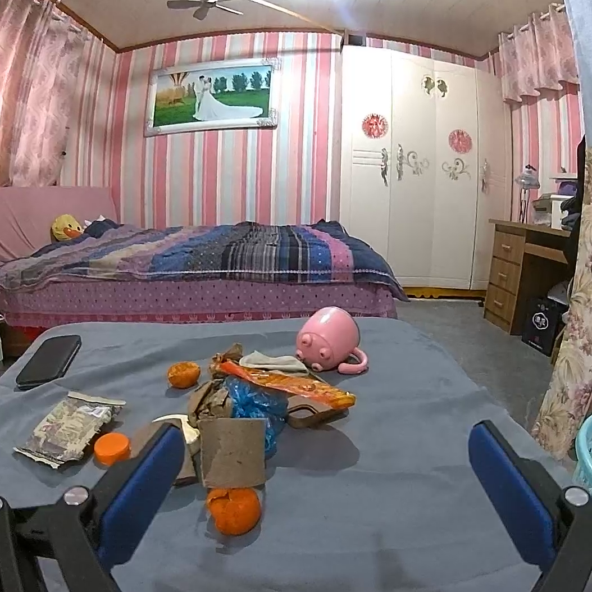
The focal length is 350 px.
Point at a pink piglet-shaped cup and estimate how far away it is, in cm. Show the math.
Location: (327, 340)
Edge pixels: (295, 340), (359, 340)
Size in pixels = 359 - 295 = 64 px
Physical size ≈ 9.2 cm
Distance = focal length * physical size / size in pixels = 350 * 9.2 / 64 = 50.3 cm
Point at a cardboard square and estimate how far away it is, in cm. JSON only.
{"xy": [233, 451], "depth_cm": 24.3}
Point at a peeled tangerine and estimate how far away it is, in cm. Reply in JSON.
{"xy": [235, 510], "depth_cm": 21.7}
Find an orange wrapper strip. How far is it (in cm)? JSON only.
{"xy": [290, 383], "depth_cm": 34.6}
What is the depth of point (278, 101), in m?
2.81
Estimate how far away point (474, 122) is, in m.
2.46
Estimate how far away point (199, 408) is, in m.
0.28
